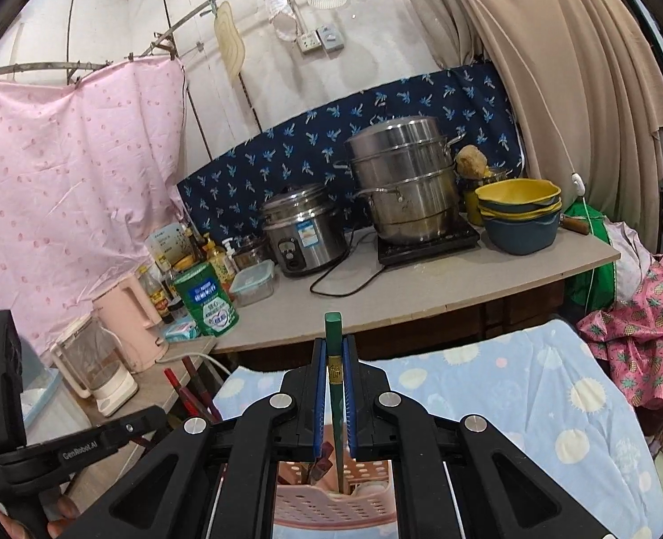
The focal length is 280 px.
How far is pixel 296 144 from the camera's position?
3.196 feet

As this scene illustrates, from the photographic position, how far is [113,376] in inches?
19.48

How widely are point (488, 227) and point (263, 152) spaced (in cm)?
84.9

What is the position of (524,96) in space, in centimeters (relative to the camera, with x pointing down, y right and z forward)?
(-59.4, 64.7, 62.7)

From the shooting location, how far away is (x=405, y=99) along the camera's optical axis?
0.844 m

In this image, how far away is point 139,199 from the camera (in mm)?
900

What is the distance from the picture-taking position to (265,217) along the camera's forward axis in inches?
33.77

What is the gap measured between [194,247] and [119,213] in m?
0.361

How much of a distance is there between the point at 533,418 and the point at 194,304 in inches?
29.92

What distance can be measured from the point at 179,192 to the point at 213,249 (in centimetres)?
40.3

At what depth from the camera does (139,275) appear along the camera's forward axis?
86.5 centimetres

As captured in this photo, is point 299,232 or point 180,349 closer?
point 180,349

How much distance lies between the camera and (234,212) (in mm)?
1157

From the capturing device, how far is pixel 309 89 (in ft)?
3.206

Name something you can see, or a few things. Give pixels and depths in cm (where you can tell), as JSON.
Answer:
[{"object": "green chopstick", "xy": [333, 371], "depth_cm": 11.6}, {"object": "pink basket", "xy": [333, 504], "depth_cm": 17.8}, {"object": "pink dotted curtain", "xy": [66, 165]}, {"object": "beige drape", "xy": [570, 67]}]

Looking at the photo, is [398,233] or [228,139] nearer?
[398,233]

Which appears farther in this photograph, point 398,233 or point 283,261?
point 283,261

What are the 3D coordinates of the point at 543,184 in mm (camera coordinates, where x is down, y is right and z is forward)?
(-230, 554, 545)
